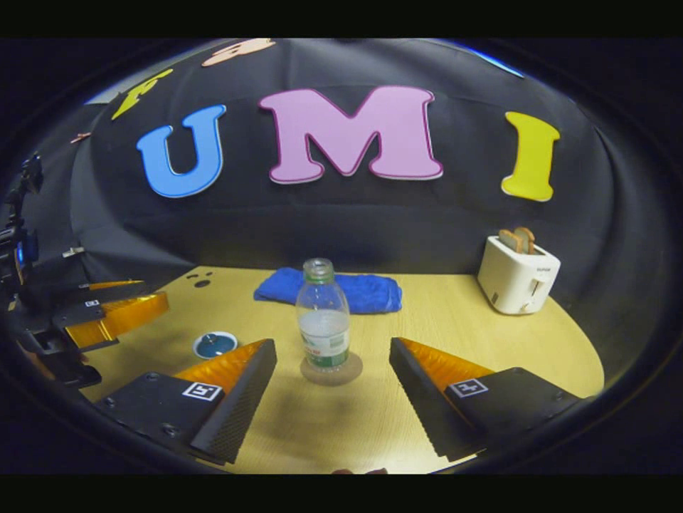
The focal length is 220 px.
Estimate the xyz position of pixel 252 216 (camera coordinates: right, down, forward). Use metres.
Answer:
(-0.240, -0.127, 0.548)

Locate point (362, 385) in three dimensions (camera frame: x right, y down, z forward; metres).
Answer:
(0.035, 0.217, 0.268)

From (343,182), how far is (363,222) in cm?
12.6

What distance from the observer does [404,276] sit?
61.2cm

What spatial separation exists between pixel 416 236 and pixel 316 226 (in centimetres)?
26.5

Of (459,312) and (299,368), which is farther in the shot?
(459,312)

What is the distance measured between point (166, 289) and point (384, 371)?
2.520 feet

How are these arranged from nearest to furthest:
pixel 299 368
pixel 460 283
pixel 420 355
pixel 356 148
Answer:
pixel 420 355, pixel 299 368, pixel 356 148, pixel 460 283

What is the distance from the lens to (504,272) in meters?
0.385

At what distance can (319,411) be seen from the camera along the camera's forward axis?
8.57 inches

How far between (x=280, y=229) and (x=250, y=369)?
517 millimetres

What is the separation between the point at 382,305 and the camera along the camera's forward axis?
1.467 feet

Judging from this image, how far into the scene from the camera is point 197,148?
1.334ft

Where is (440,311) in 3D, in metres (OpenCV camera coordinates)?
(0.233, 0.140, 0.447)

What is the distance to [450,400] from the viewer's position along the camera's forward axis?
0.060 m

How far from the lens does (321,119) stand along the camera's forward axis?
1.222 ft

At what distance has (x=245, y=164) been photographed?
0.450 metres

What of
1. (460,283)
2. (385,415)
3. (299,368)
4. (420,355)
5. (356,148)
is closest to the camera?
(420,355)

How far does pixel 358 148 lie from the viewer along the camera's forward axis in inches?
16.28

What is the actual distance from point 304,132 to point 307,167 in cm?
10.3

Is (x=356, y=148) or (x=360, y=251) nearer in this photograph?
(x=356, y=148)

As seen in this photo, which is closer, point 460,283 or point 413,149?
point 413,149

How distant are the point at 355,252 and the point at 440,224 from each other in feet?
0.819
